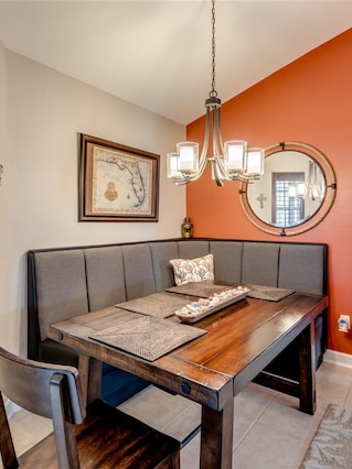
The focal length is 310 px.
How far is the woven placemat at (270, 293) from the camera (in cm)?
224.4
